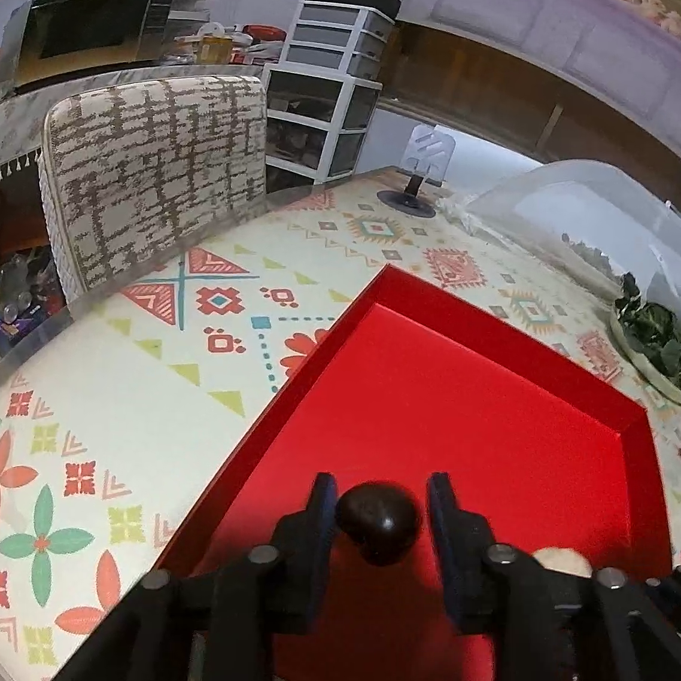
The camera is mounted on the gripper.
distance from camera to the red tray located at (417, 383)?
Maybe 22.0cm.

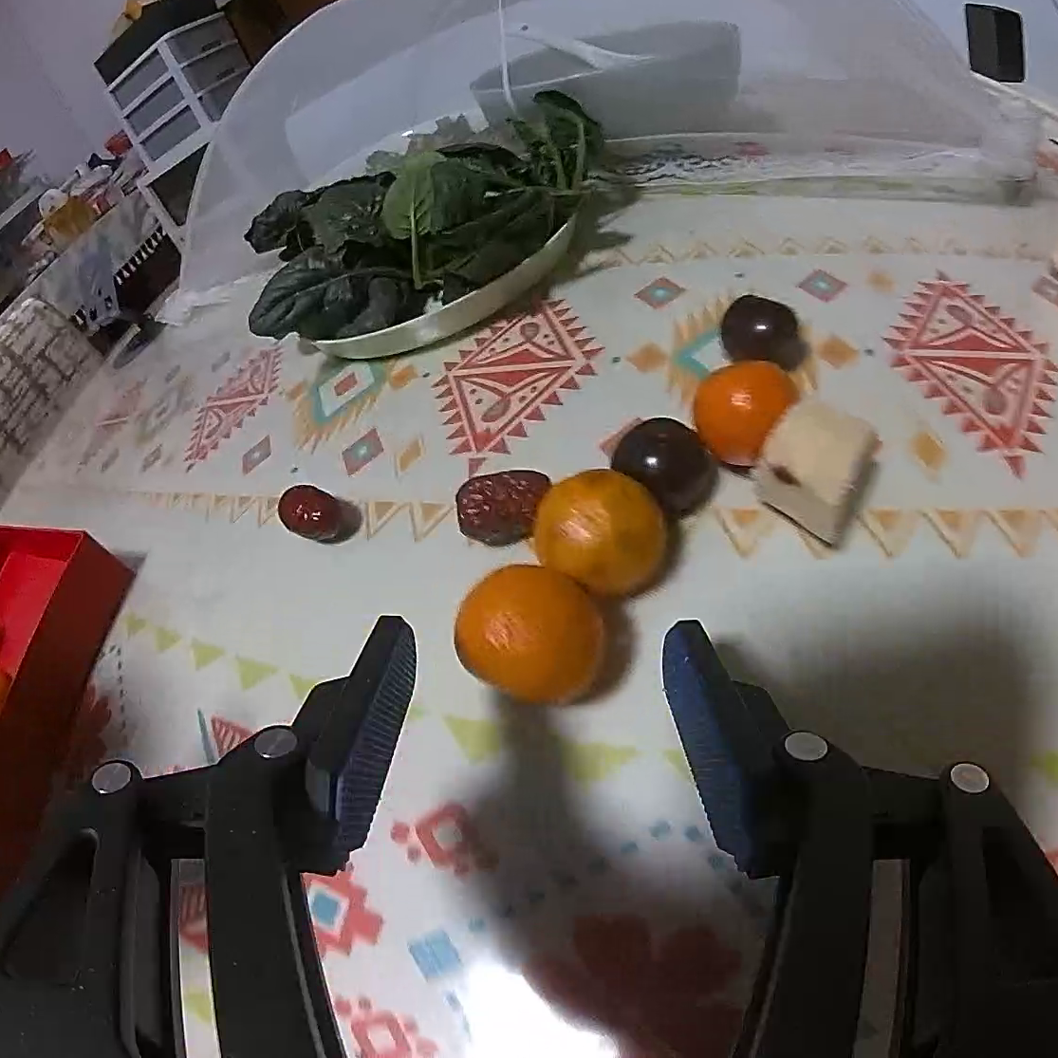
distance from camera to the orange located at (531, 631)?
Maybe 12.1cm.

